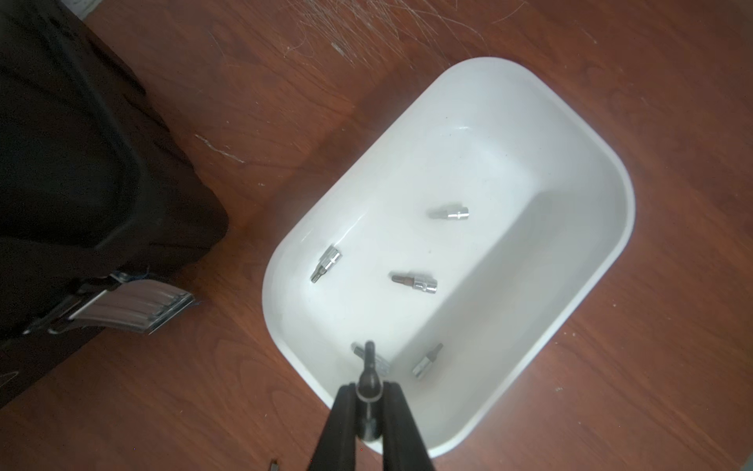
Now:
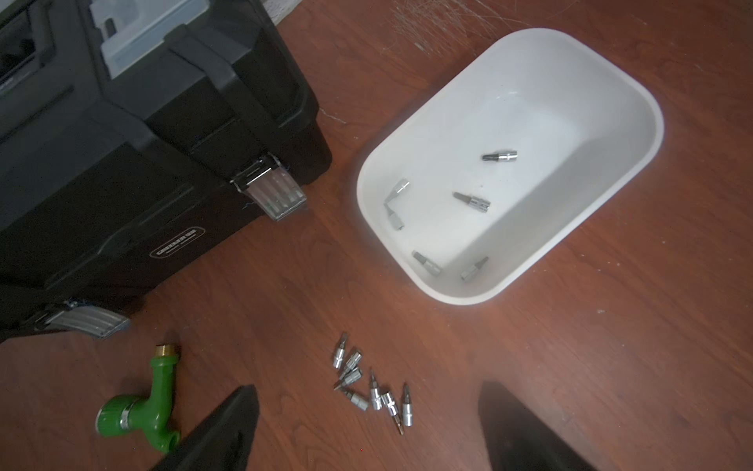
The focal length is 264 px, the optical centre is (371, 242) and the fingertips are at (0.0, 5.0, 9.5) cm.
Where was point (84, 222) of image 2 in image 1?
out of view
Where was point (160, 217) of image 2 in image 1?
out of view
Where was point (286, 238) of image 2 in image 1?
[173, 340]
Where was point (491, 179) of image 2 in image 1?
[440, 242]
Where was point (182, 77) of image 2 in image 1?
out of view
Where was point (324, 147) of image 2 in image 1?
[212, 206]
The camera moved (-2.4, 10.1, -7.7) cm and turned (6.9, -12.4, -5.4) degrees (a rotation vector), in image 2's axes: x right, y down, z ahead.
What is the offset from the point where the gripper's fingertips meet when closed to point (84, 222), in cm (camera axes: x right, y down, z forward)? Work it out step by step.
Same point in image 1: out of view, so can't triangulate
Estimated depth: about 21.2 cm
Right of the camera = (x - centre x) * depth / focal length = (84 - 371) * 21.2 / 264 = -23.0 cm
Down from the camera = (y - centre y) * depth / focal length = (222 - 242) * 21.2 / 264 = -1.6 cm
From the fingertips = (right, down, depth) - fingertips = (-23.0, -1.6, 21.2) - (0.0, 5.0, 9.5) = (-23.0, -6.6, 11.7) cm
Between the fingers? no
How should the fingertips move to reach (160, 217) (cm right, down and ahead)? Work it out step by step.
Same point in image 1: out of view, so can't triangulate
Estimated depth: about 23.9 cm
Right of the camera = (x - centre x) * depth / focal length = (160 - 371) * 23.9 / 264 = -19.1 cm
Down from the camera = (y - centre y) * depth / focal length = (217 - 242) * 23.9 / 264 = -2.3 cm
From the fingertips = (right, down, depth) - fingertips = (-19.1, -2.3, 23.9) - (0.0, 5.0, 9.5) = (-19.1, -7.3, 14.4) cm
Between the fingers? no
